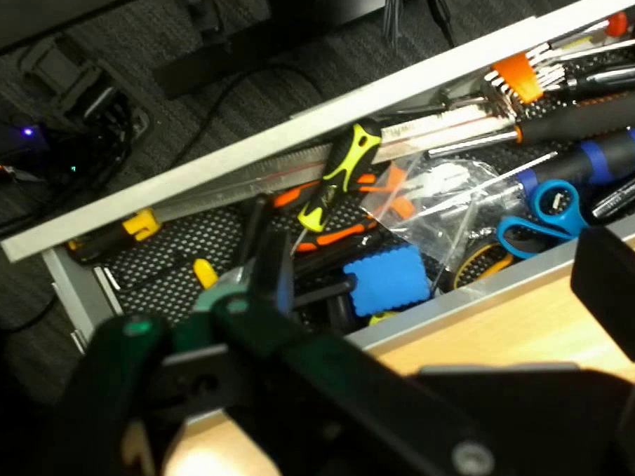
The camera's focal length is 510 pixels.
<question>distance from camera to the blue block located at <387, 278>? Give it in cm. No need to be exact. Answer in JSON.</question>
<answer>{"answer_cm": 45}</answer>
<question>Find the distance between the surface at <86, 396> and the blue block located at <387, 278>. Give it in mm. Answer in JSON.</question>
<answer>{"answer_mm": 381}</answer>
